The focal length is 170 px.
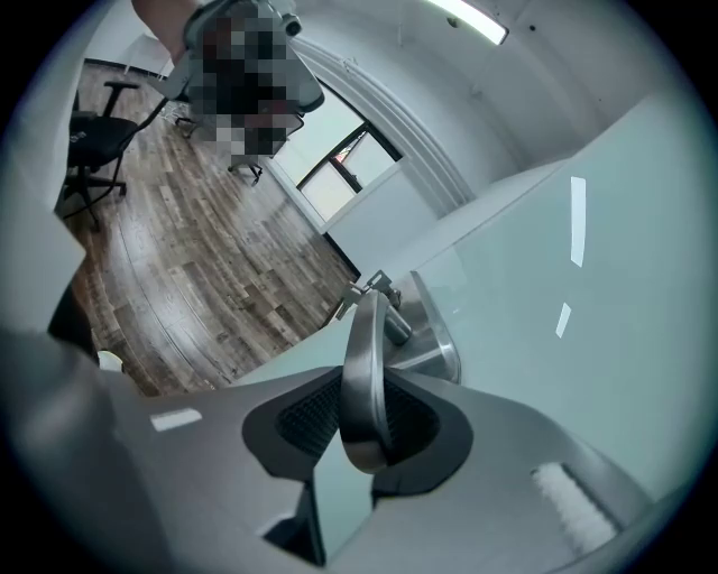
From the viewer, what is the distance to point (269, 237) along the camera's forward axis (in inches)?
63.91

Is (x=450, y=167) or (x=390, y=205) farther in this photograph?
(x=390, y=205)

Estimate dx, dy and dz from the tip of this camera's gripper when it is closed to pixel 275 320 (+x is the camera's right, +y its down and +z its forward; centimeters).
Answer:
(-64.2, 22.1, 109.4)

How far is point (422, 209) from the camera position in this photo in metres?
2.119

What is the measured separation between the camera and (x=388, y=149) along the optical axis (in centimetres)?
205.9

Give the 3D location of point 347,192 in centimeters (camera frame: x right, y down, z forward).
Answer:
(-20.3, -142.8, 243.0)

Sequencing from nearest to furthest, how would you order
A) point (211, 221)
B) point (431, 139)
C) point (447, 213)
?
point (211, 221)
point (431, 139)
point (447, 213)

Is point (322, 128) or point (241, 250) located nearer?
point (241, 250)

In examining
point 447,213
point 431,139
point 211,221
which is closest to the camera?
point 211,221

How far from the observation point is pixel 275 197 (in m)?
2.094

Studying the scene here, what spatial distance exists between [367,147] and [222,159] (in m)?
2.037

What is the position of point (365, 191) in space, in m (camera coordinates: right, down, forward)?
(0.069, -1.330, 2.235)

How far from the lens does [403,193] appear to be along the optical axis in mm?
2115

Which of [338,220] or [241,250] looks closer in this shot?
[241,250]

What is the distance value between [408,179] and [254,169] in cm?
214.5

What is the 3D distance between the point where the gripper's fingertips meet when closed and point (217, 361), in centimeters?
105.5

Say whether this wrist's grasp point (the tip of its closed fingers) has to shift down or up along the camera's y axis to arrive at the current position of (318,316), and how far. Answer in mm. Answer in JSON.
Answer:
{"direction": "down", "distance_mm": 262}

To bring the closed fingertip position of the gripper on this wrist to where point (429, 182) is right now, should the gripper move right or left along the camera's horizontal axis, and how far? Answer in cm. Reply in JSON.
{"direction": "right", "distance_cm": 92.1}

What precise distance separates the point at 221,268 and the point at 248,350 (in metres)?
0.622

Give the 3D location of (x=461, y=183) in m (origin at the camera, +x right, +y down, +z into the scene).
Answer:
(1.224, -1.223, 1.690)

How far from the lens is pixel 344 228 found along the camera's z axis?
8.145 ft

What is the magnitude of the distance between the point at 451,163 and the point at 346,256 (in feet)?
6.311

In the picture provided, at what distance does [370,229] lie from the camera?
94.27 inches

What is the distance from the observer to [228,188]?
1.398 meters

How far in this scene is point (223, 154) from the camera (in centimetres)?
153.9

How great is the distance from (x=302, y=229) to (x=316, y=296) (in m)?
1.074

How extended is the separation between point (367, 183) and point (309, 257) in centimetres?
145.6
